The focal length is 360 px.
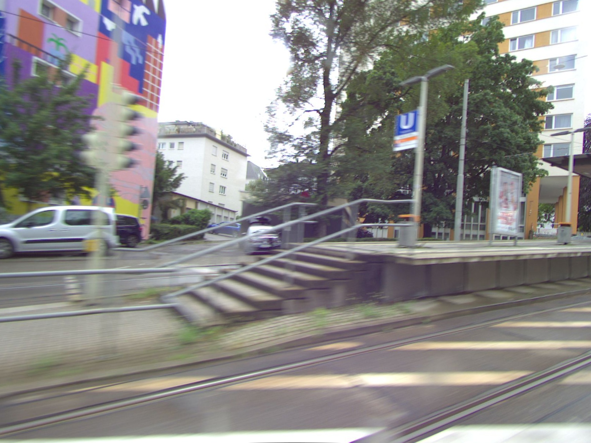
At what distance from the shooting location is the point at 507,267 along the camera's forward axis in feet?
28.1

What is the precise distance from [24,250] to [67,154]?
431 cm

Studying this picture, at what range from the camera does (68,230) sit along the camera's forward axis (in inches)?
497

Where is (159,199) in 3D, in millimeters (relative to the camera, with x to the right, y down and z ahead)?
(-10273, -1615, 27452)

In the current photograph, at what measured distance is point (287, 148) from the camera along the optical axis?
1792 centimetres

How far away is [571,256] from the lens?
10349 mm

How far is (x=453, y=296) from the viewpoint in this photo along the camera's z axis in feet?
21.2

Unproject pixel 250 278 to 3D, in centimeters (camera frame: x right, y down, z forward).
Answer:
(-75, 93, 612)

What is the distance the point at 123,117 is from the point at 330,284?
15.2 feet

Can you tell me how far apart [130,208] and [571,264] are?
70.5 ft

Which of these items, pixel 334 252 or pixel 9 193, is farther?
pixel 9 193

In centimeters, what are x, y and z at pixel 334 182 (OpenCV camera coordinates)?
(191, -182, 1768)

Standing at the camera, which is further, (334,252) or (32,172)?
(32,172)

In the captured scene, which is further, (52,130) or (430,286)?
(52,130)

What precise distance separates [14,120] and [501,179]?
15.9m

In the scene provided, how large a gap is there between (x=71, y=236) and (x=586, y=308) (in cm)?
1439

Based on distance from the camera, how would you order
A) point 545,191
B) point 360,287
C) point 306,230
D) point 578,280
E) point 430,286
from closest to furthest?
1. point 360,287
2. point 430,286
3. point 578,280
4. point 306,230
5. point 545,191

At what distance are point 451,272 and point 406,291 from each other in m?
1.36

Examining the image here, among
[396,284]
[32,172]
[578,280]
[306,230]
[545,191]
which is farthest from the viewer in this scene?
[545,191]

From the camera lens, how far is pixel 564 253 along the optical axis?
1012 centimetres

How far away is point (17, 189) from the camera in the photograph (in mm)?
16297

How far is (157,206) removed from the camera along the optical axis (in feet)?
102

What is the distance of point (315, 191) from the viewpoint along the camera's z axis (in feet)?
55.9
